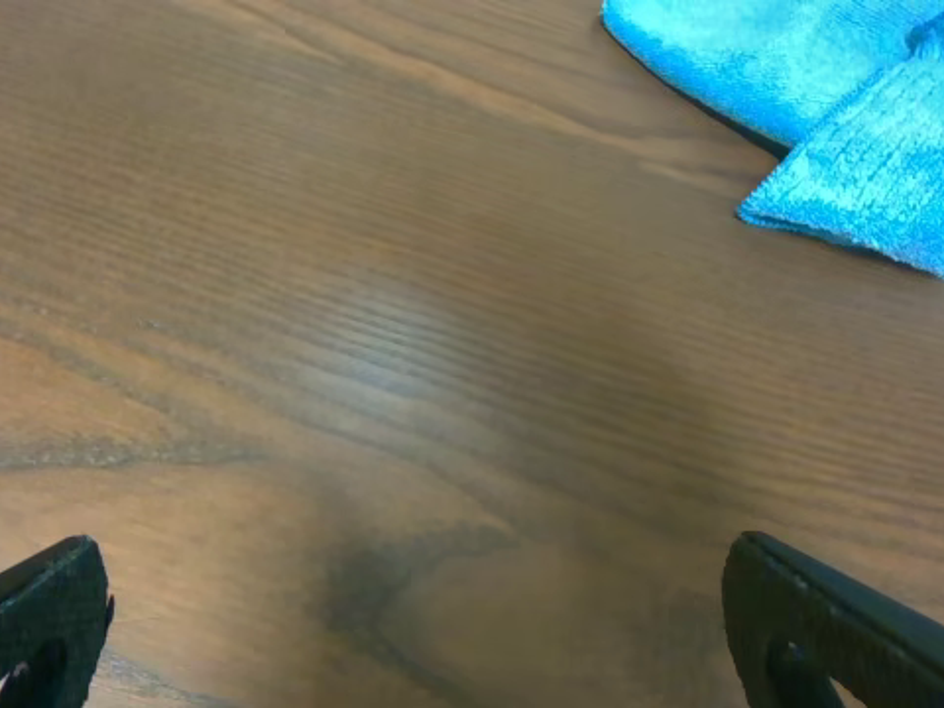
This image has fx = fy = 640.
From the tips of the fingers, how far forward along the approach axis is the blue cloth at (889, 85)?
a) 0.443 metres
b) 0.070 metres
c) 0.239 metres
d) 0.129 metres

c

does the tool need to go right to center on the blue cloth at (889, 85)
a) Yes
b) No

a

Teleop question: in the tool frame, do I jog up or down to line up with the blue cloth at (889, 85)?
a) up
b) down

a

